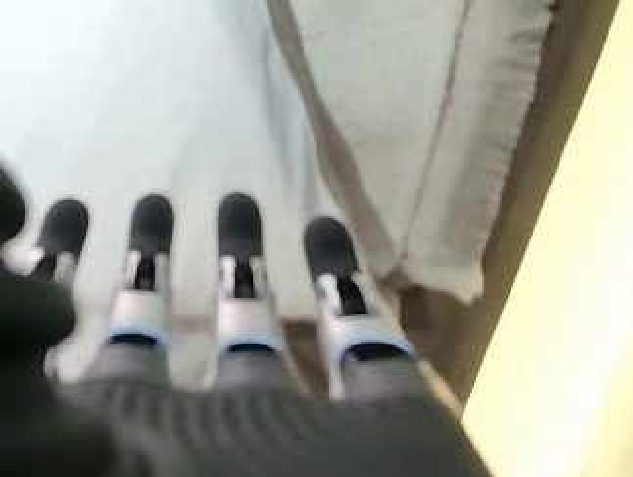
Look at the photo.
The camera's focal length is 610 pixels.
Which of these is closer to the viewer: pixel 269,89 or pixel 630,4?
Pixel 269,89.
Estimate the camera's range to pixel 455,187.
The camera is 19.9 inches from pixel 455,187.
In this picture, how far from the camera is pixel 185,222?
Estimated at 18.4 inches.
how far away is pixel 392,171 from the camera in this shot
Close to 19.4 inches.
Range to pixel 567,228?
Depth: 22.7 inches.
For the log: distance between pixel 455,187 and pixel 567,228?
Around 4.7 inches, point to point.
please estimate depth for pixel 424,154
Its depth is about 19.7 inches.
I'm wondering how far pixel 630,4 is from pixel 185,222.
approx 15.6 inches
